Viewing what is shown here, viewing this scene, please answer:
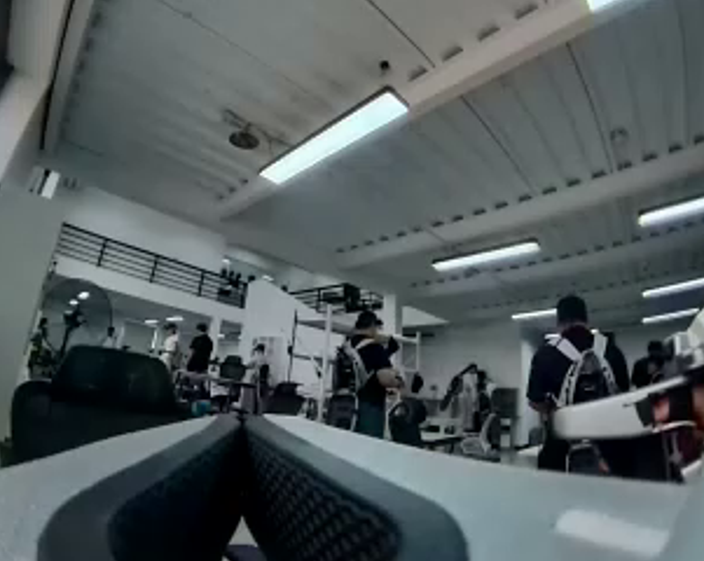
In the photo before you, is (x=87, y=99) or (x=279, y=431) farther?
(x=87, y=99)

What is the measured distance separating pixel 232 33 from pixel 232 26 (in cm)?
4.9

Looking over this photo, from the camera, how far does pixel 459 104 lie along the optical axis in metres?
2.332

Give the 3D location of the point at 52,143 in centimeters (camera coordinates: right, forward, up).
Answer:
(-248.9, 214.6, 117.2)

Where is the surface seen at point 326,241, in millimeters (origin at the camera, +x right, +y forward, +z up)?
(-321, 4612, 500)

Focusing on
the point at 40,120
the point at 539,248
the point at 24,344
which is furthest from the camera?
the point at 539,248

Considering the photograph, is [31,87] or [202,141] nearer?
[31,87]

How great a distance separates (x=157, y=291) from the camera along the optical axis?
13.944 feet

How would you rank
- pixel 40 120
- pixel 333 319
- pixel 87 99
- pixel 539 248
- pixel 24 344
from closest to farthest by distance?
pixel 24 344 < pixel 40 120 < pixel 87 99 < pixel 539 248 < pixel 333 319

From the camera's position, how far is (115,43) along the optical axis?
1572 mm

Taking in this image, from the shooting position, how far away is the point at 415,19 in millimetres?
1684

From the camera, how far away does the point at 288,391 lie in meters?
3.798

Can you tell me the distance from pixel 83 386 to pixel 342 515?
39.64 inches

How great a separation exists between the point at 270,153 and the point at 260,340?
2732mm

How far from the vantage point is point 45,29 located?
1090 millimetres

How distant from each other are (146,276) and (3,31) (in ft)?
11.906

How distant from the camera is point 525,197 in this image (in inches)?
138.11

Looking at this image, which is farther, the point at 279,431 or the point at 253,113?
the point at 253,113

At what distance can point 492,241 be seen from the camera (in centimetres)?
424.7

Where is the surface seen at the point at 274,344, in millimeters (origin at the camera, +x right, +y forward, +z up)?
(-988, 4600, -865)

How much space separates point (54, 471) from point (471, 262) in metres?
4.368

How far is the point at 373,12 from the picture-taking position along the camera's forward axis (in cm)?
163.2

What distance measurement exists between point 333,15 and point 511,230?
3.084 metres
